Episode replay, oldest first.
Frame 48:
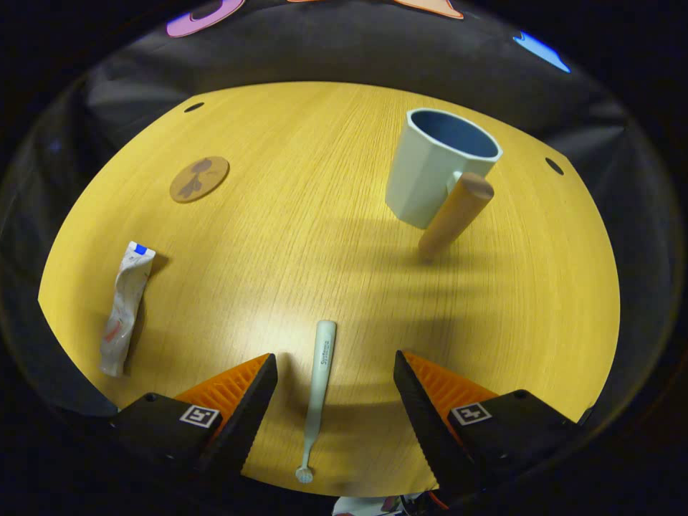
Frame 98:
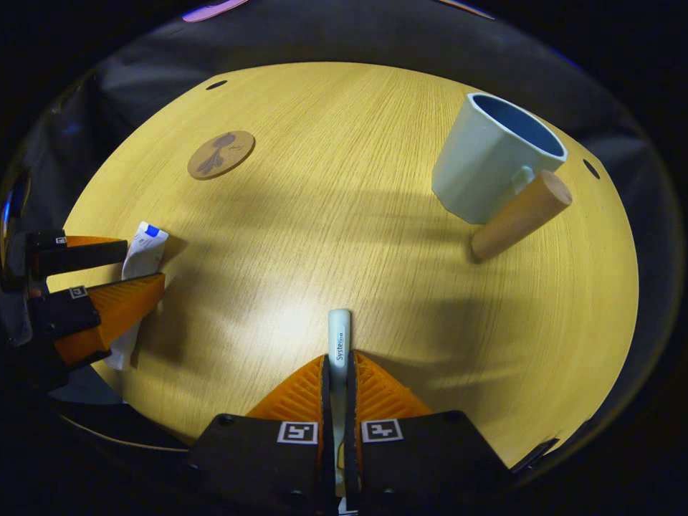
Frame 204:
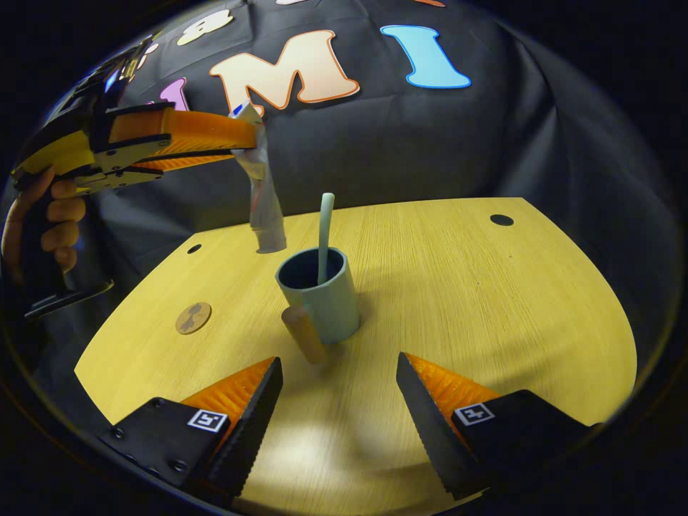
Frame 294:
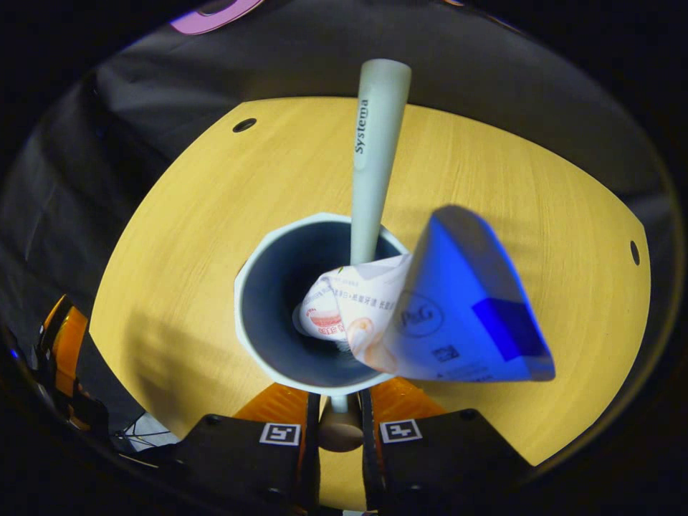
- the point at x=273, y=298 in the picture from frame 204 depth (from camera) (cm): 36
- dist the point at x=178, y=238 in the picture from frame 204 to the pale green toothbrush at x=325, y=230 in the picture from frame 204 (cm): 72
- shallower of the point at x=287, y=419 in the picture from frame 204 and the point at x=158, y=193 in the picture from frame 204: point at x=287, y=419 in the picture from frame 204
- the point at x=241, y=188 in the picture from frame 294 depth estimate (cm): 28
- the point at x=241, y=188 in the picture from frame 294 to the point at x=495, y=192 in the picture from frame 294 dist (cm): 33
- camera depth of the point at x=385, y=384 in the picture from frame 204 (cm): 20
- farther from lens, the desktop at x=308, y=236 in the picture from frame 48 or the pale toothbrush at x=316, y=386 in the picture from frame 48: desktop
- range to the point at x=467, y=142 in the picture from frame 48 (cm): 16
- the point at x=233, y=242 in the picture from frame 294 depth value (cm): 25
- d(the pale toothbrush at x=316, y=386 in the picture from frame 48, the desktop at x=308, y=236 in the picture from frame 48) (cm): 14
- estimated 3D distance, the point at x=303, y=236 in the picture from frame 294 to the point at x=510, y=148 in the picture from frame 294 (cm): 36
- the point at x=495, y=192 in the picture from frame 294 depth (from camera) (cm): 22
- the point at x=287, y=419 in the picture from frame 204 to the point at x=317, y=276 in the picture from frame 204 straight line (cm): 19
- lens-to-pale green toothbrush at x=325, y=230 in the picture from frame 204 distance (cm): 24
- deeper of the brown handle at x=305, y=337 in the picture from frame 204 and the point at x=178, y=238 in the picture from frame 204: point at x=178, y=238 in the picture from frame 204
